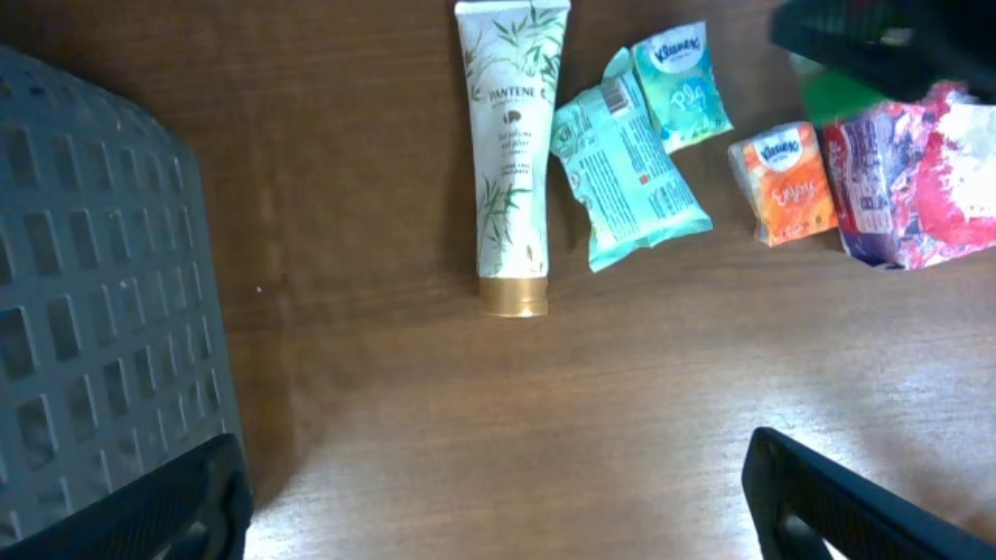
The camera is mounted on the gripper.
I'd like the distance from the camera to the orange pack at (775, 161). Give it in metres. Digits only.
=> 0.337
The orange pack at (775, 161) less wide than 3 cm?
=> no
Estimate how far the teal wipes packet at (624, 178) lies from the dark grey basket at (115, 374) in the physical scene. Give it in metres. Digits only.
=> 0.302
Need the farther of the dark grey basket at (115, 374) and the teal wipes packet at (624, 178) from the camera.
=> teal wipes packet
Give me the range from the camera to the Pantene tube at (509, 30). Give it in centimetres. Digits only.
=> 32.9
